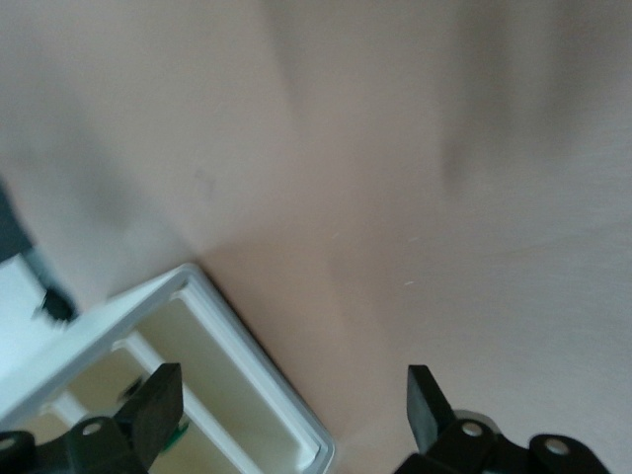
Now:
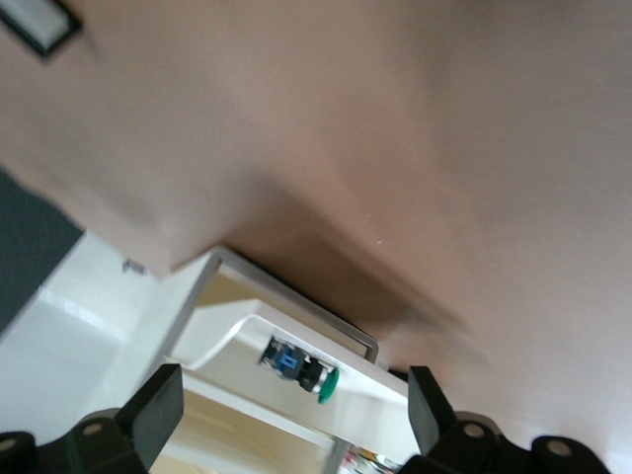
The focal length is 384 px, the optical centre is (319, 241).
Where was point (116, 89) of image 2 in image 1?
[169, 24]
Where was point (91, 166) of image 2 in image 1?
[82, 133]
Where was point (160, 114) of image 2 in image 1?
[207, 63]
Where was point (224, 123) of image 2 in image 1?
[282, 84]
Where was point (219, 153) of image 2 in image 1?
[255, 127]
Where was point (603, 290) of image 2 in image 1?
out of view
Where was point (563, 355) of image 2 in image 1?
out of view
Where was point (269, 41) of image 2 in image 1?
out of view
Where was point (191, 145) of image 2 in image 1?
[224, 112]
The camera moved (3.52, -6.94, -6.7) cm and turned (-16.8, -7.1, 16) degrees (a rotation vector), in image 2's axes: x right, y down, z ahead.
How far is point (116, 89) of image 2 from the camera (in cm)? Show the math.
In image 1: (169, 24)
Lens distortion: small
Corrected for the turn = (169, 24) rotated by (16.8, 7.1, -16) degrees = (116, -81)
Parallax in y = -81 − 89 = -170 px
Pixels from centre = -81 − 241 = -322 px
Depth = (focal length × move down − pixels from centre × move ahead) / parallax = (384 × (-6.94) − (-322) × (-6.7)) / (-170) = (-2664.96 − 2157.4) / (-170) = -4822.36 / (-170) = 28.4 cm
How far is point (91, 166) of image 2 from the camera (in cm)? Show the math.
In image 1: (82, 133)
Lens distortion: small
Corrected for the turn = (82, 133) rotated by (16.8, 7.1, -16) degrees = (86, 82)
Parallax in y = 82 − 166 = -84 px
Pixels from centre = 82 − 241 = -159 px
Depth = (focal length × move down − pixels from centre × move ahead) / parallax = (384 × (-6.94) − (-159) × (-6.7)) / (-84) = (-2664.96 − 1065.3) / (-84) = -3730.26 / (-84) = 44.4 cm
